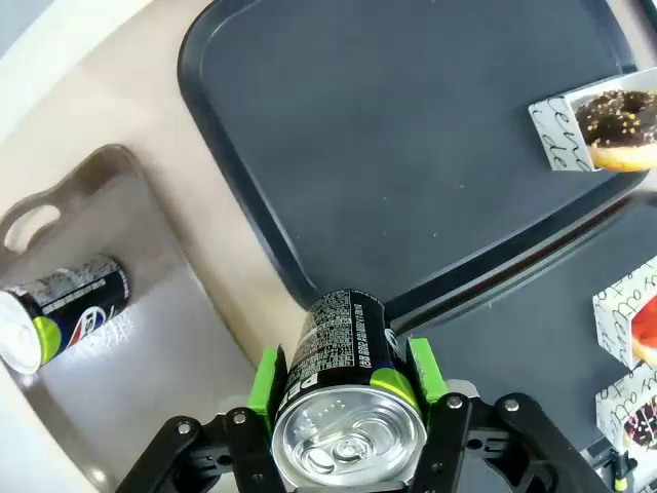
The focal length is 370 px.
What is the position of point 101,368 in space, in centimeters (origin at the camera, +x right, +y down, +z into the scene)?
(-21.2, 10.9, 29.1)

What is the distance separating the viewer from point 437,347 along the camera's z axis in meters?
0.272

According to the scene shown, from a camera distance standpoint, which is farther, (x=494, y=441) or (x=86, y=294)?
(x=86, y=294)

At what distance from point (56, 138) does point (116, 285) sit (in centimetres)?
14.3

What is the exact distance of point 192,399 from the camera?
291 mm

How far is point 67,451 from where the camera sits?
30.0 cm

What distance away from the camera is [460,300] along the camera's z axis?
263mm

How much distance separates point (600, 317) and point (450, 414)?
0.823ft

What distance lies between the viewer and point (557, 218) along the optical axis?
9.69 inches

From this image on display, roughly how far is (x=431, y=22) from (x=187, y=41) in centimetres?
17.4

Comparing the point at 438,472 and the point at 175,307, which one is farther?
the point at 175,307

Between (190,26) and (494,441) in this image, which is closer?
(494,441)

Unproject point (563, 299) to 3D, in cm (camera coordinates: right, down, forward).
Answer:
(19.1, 3.9, 26.0)

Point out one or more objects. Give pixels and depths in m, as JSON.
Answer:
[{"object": "can", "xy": [347, 438], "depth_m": 0.104}]

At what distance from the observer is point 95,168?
0.238 m

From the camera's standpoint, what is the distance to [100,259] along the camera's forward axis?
0.254 m

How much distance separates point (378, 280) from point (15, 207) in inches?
11.79

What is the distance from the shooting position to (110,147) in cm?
22.4
